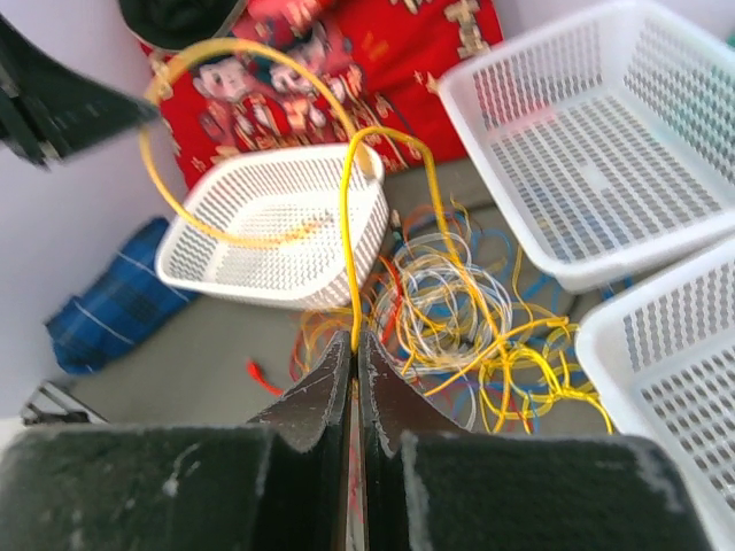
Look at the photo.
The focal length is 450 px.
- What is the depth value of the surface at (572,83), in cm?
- 59.6 cm
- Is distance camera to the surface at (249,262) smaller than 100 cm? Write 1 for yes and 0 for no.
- 1
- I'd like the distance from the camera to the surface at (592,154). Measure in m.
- 0.555 m
